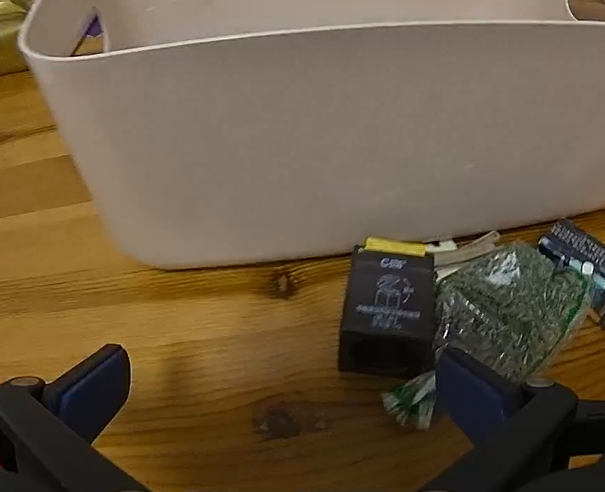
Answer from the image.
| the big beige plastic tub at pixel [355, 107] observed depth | 165 millimeters |
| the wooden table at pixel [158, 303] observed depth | 230 millimeters |
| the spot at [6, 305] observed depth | 230 millimeters |
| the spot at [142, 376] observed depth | 206 millimeters |
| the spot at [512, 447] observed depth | 75 millimeters |
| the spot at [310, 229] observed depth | 214 millimeters |
